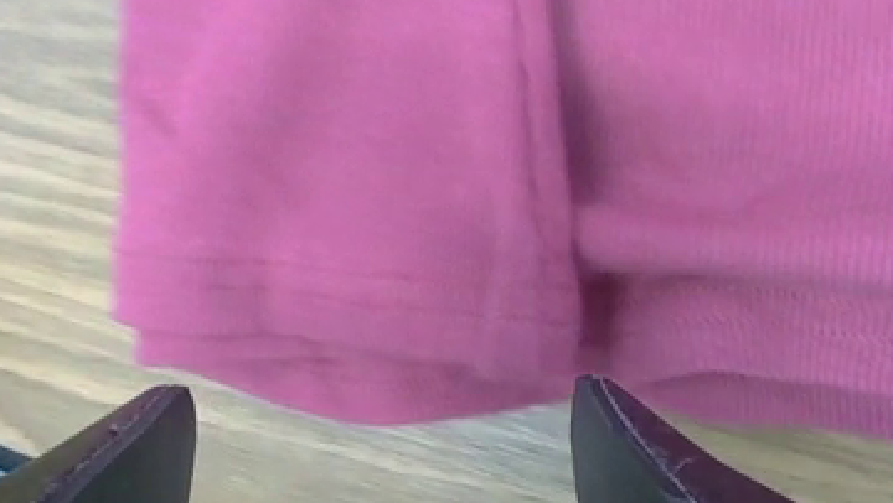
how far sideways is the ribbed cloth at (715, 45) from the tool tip right: 6.2 cm
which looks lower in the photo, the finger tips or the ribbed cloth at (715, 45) the finger tips
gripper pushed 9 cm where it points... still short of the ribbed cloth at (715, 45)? no
